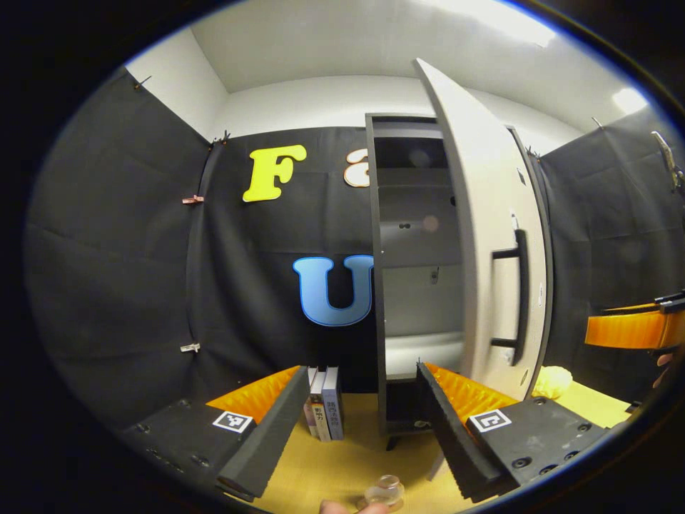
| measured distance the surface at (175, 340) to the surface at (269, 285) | 0.498 meters. |
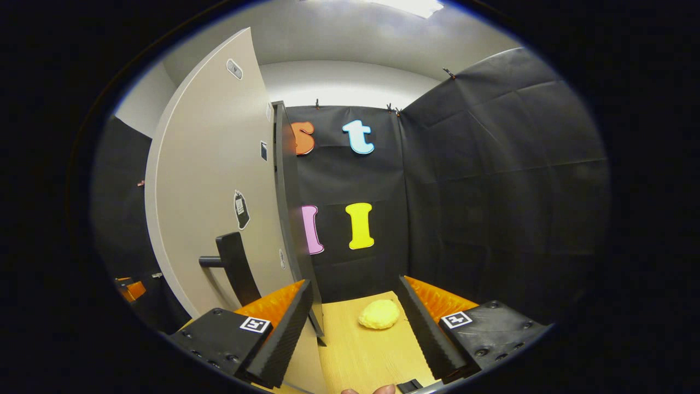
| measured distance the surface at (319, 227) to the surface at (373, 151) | 0.551 meters. |
